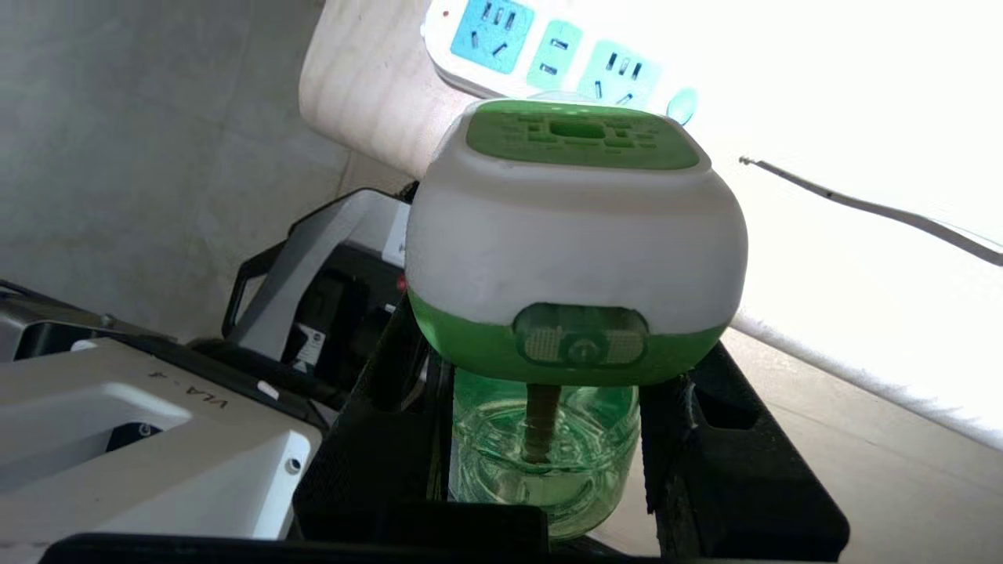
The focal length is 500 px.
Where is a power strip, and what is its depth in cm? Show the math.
Location: (527, 48)
Edge pixels: (422, 33), (672, 66)
Apparent span = sqrt((672 - 422)^2 + (66 - 33)^2) = 252 px
Actual span: about 12.3 cm
Distance from the camera = focal length * actual span / apparent span = 500 * 12.3 / 252 = 24.4 cm
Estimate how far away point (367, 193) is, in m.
0.827
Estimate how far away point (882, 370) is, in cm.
27.2
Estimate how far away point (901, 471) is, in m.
0.973
